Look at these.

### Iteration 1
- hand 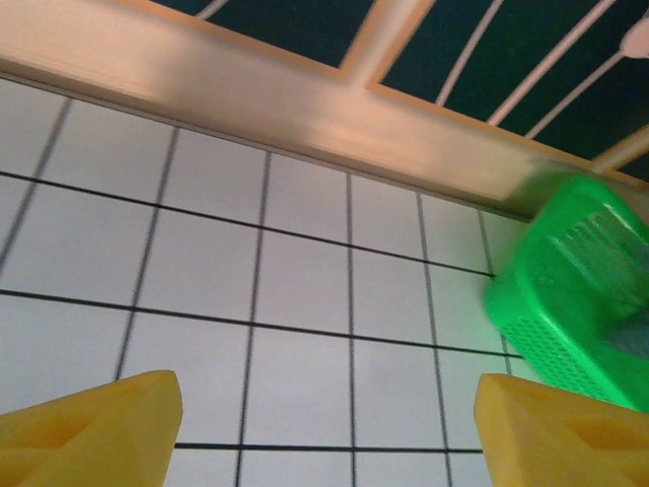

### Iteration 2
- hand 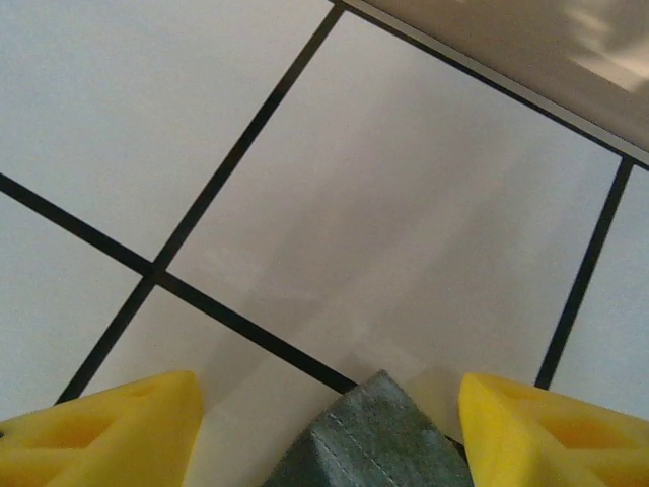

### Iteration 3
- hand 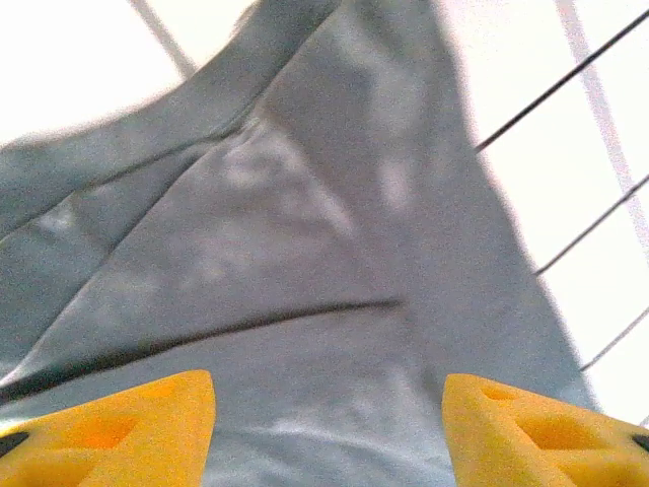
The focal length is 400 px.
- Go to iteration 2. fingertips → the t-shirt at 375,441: 16 mm
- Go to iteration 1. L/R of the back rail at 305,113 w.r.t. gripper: Left
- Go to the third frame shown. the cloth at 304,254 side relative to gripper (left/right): Left
